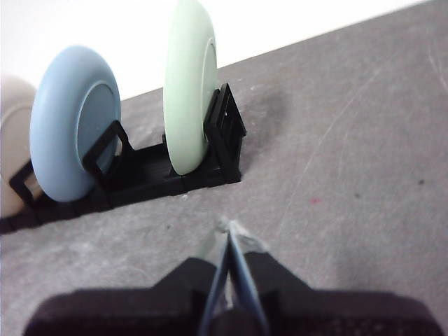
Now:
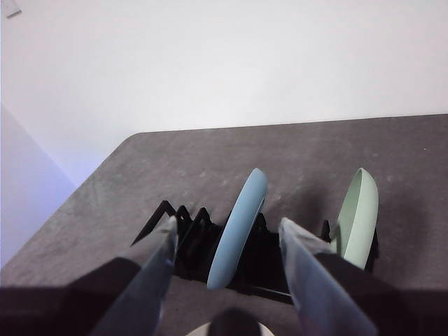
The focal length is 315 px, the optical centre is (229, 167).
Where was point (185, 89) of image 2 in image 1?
[45, 68]
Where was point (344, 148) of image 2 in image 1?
hidden
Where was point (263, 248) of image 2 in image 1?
[129, 166]
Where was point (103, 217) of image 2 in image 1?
out of view
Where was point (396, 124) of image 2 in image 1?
[257, 58]
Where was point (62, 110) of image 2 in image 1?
out of view
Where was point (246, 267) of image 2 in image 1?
[99, 170]
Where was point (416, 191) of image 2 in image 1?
[276, 87]
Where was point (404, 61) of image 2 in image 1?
out of view
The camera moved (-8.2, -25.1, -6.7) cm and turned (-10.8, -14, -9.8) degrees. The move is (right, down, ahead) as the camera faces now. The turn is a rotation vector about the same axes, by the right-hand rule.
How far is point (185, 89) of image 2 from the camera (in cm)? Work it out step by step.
Match in image 1: (45, 68)
Lens distortion: small
With the camera's turn undone = (45, 68) rotated by (10.8, 14, 9.8) degrees = (149, -12)
Disparity in y = -12 - 89 = -101 px
Pixels from centre = -12 - 167 = -179 px
Depth = (focal length * move down - pixels from centre * move ahead) / disparity = (315 * (-25.1) - (-179) * (-6.7)) / (-101) = (-7906.5 - 1199.3) / (-101) = -9105.8 / (-101) = 90.2 cm
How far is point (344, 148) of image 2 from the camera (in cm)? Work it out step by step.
Match in image 1: hidden, so can't triangulate
Depth by eye ≈ 69.0 cm
